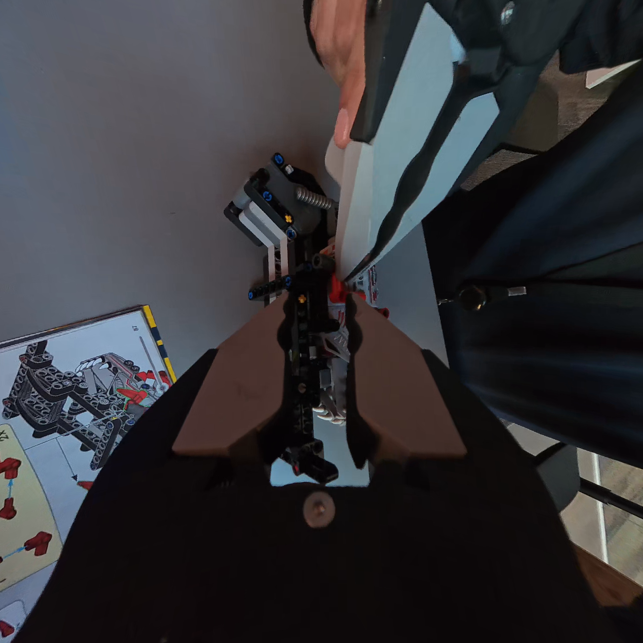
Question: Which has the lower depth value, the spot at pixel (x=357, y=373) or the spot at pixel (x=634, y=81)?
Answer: Going with the spot at pixel (x=357, y=373).

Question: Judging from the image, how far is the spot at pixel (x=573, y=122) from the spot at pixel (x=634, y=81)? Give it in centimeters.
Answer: ~179.1 cm

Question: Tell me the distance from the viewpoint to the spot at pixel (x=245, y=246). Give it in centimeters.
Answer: Looks like 20.0 cm.

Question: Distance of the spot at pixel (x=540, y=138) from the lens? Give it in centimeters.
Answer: It's roughly 38.4 cm from the lens.

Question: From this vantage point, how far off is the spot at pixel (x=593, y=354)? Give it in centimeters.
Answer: The spot at pixel (x=593, y=354) sits about 22.7 cm away.

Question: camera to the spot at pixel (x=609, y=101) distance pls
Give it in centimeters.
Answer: Depth: 21.1 cm.

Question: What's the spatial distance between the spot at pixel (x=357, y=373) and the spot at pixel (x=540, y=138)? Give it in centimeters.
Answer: 50.6 cm or so.

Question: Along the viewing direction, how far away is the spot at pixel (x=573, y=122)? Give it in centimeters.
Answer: Its depth is about 137.3 cm.

